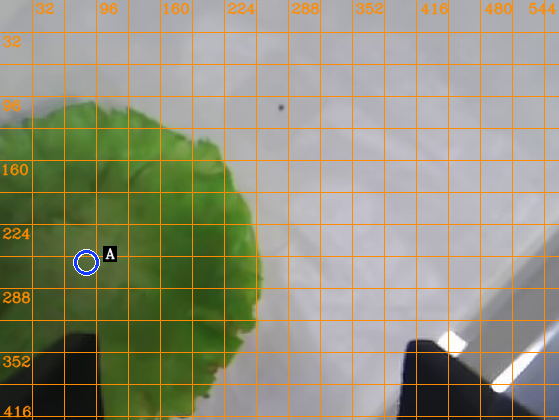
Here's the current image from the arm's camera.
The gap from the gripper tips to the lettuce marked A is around 105 mm.
